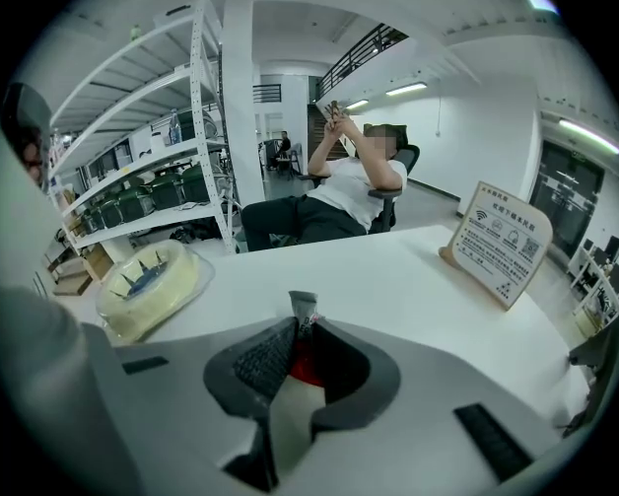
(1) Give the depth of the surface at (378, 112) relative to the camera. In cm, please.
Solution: The estimated depth of the surface at (378, 112) from the camera is 339.3cm.
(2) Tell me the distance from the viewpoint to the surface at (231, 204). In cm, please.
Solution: The camera is separated from the surface at (231, 204) by 110.7cm.
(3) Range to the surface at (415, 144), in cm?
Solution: Measured from the camera, the surface at (415, 144) is 278.2cm away.
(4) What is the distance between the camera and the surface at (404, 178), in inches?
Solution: Seen from the camera, the surface at (404, 178) lies at a depth of 25.5in.
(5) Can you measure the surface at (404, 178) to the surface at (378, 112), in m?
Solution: The surface at (378, 112) lies at a distance from the surface at (404, 178) of about 5.020m.
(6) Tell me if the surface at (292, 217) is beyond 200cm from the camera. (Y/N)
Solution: N.
